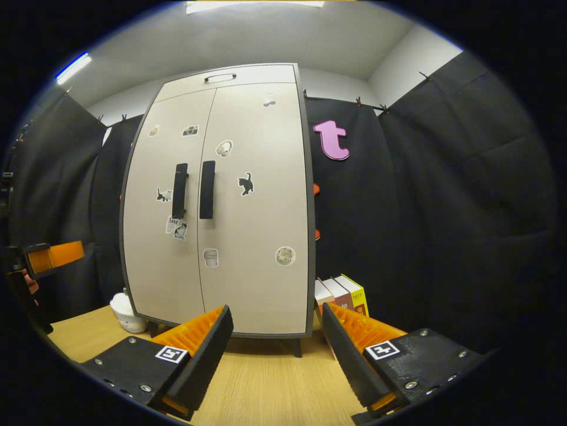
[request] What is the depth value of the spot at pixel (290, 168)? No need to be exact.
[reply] around 44cm
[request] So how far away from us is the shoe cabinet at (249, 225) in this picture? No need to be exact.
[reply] around 42cm
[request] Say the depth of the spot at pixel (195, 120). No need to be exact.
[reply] around 44cm
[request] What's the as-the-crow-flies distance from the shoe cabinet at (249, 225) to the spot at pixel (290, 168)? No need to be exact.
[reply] around 18cm
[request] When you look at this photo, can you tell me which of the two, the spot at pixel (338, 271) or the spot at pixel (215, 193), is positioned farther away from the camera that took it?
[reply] the spot at pixel (338, 271)
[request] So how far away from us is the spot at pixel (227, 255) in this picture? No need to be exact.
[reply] around 41cm
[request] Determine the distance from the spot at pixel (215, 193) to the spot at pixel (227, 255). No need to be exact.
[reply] around 17cm
